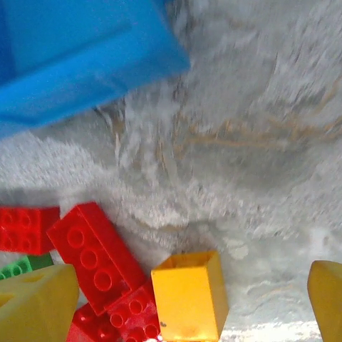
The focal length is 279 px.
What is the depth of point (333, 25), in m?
0.153
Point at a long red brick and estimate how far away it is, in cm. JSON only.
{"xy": [96, 256], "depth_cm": 17.5}
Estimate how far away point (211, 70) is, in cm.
17.3
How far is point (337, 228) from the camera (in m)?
0.152
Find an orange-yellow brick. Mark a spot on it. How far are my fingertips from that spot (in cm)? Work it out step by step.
Where the fingertips would meet: pixel (193, 276), depth ≈ 9.3 cm
Orange-yellow brick: pixel (188, 293), depth ≈ 14.5 cm
Forward = object depth − fingertip depth = 14.5 − 9.3 = 5.2 cm
Right of the fingertips ≈ -0.2 cm
Down from the fingertips ≈ 2.8 cm
Distance = √(forward² + right² + down²) = √(5.2² + (-0.2)² + 2.8²) = 5.9 cm
